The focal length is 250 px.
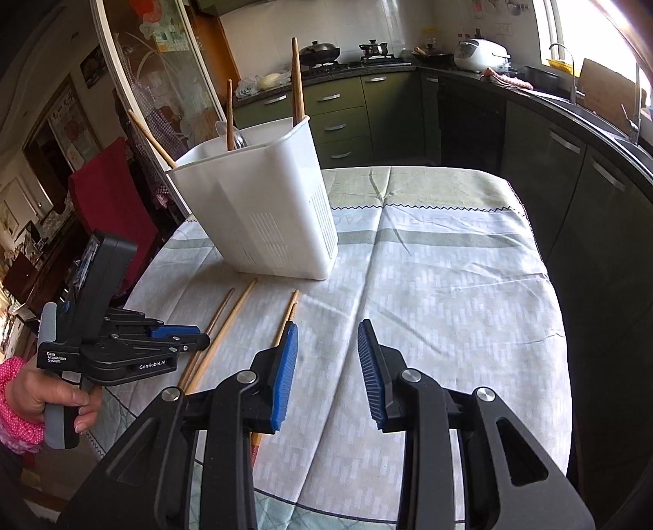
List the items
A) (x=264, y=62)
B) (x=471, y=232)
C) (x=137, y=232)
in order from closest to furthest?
(x=471, y=232) < (x=137, y=232) < (x=264, y=62)

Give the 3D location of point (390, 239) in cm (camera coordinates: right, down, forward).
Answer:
(7.6, -3.5, 28.0)

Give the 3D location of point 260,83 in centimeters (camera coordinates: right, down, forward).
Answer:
(-44.6, -129.4, 136.1)

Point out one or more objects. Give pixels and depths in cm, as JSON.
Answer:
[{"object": "red chair", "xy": [114, 195], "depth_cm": 76.8}, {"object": "oval table", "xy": [449, 306], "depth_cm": 21.0}]

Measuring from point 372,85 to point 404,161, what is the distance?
0.635 meters

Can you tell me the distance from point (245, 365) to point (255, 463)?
96 millimetres

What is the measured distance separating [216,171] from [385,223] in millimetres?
203

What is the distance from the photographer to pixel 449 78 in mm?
853

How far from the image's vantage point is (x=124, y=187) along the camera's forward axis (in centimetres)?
83.8

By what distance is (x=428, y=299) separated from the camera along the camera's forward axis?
0.221 meters

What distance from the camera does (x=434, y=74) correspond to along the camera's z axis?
979mm

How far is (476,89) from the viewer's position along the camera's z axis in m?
0.708

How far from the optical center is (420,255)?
256 millimetres

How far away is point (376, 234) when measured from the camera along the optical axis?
29.3cm

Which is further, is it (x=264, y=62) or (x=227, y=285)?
(x=264, y=62)

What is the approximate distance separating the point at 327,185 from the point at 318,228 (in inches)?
7.99

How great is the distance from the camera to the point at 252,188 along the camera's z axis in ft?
0.604

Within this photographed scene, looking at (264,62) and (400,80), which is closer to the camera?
(400,80)
